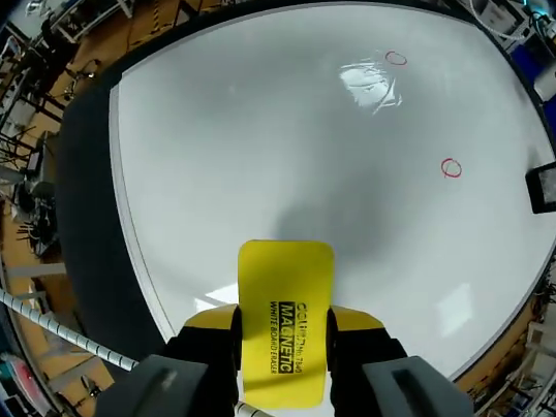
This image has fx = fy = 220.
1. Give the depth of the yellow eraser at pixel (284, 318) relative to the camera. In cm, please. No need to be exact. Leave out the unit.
9
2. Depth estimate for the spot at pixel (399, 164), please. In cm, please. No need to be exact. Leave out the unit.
19
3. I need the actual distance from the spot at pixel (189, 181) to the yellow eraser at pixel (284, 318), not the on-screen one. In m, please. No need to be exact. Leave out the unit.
0.15
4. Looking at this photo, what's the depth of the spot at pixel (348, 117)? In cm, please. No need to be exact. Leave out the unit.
20
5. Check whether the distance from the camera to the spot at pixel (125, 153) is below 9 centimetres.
no
